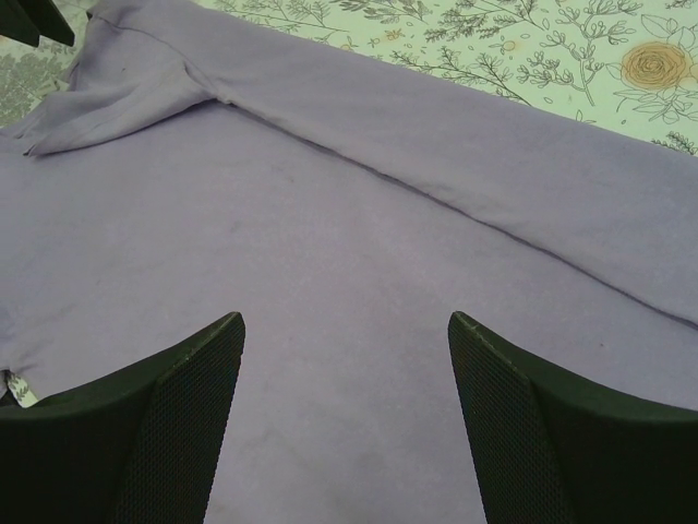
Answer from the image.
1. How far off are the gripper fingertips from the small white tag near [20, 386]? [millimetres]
341 mm
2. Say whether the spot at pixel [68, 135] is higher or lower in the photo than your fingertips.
higher
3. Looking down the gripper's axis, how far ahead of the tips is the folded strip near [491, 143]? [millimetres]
174 mm
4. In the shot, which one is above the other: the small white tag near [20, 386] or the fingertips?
the fingertips
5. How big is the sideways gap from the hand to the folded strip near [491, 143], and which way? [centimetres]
right 9.9 cm
